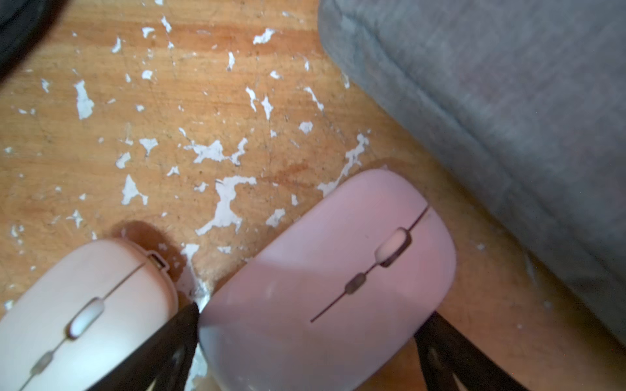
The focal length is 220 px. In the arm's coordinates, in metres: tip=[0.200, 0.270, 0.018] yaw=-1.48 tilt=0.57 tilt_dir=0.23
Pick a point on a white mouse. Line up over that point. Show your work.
White mouse: at (101, 302)
Where the gripper would land: (309, 319)
Gap right in the picture ≈ -0.081 m
Gap up in the picture ≈ 0.010 m
Picture right, in the arm's axes = (cos(yaw), sin(yaw)) = (cos(-1.48), sin(-1.48)) = (0.091, -0.996)
Picture up, in the arm's axes = (-sin(yaw), cos(yaw)) = (0.996, 0.091)
Move = gap right × picture right + gap up × picture up = -0.081 × (0.091, -0.996) + 0.010 × (0.996, 0.091) = (0.003, 0.082) m
Goal = tip + move = (0.200, 0.270) + (0.003, 0.082) = (0.203, 0.352) m
Distance to move = √(0.003² + 0.082²) = 0.082 m
Lined up before the move (within 0.02 m)? 0.082 ≥ 0.02, so no
